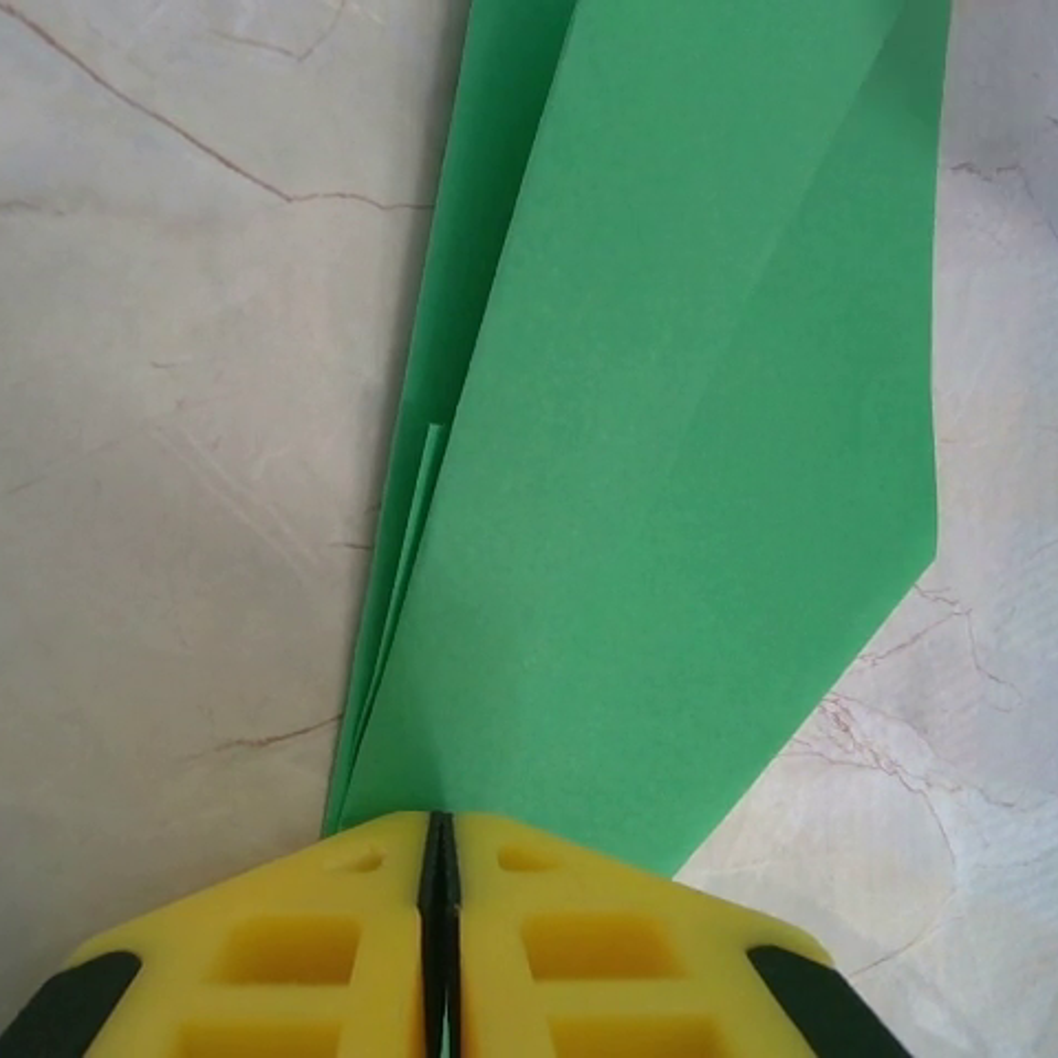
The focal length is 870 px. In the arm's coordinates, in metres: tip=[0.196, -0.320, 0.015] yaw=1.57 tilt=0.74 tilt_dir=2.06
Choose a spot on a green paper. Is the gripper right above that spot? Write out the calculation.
Green paper: pixel (679, 516)
Spot straight below the gripper: (424, 851)
Offset right in the image ≈ 0.040 m
Offset up in the image ≈ 0.034 m
Image right, in the arm's axes = (cos(yaw), sin(yaw)) = (cos(1.57), sin(1.57)) = (0.001, 1.000)
Image up, in the arm's axes = (-sin(yaw), cos(yaw)) = (-1.000, 0.001)
Move = offset right * image right + offset up * image up = 0.040 * (0.001, 1.000) + 0.034 * (-1.000, 0.001) = (-0.034, 0.040) m
Target = tip + move = (0.196, -0.320) + (-0.034, 0.040) = (0.162, -0.280) m
Distance to move = sqrt((-0.034)^2 + 0.040^2) = 0.052 m
Lined up (within 0.02 m)? 0.052 >= 0.02, so no
